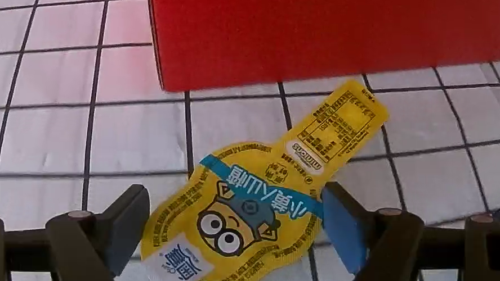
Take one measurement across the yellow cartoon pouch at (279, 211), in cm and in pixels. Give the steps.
Actual size ≈ 4.8 cm
Opposite edges: (235, 144), (306, 252)
Size in pixels = sqrt((306 - 235)^2 + (252 - 144)^2) = 129 px
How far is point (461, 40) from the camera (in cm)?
20.0
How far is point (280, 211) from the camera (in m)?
0.144
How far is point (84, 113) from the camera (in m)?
0.194
